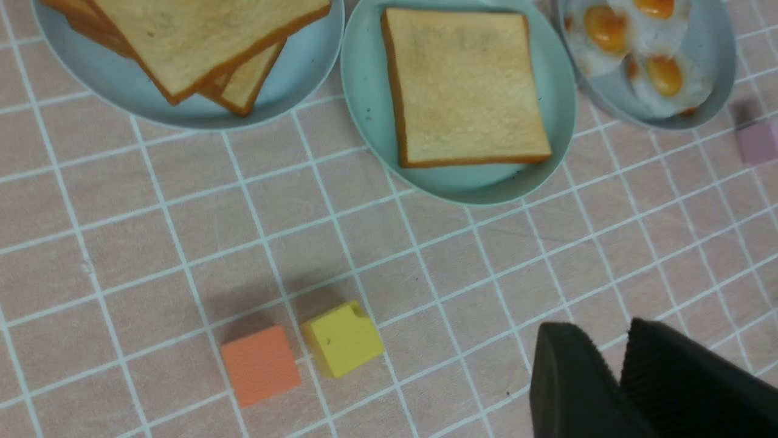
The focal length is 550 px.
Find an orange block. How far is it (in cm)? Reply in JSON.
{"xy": [258, 354], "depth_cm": 31.5}
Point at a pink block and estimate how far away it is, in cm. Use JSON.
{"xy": [757, 137], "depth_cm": 55.8}
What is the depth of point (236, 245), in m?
0.368
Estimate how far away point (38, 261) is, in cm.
32.6
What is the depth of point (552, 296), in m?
0.447
